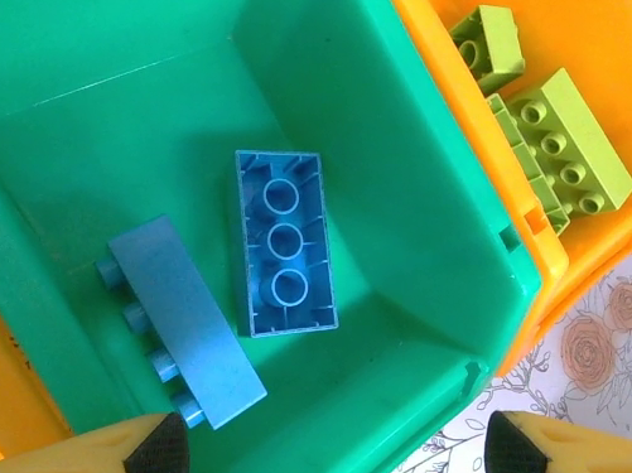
gripper-frame offset to the green container seen at [107, 53]?
[A] 3 inches to the right, 2 inches up and 4 inches forward
[B] 3 inches to the right, 2 inches down and 4 inches forward
[C] 3 inches to the left, 2 inches up and 4 inches forward
[D] 3 inches to the left, 2 inches down and 4 inches forward
-> [C]
I need the distance between the fingertips and the orange container seen at [625, 28].
[A] 2 inches
[B] 4 inches
[C] 15 inches
[D] 8 inches
-> [D]
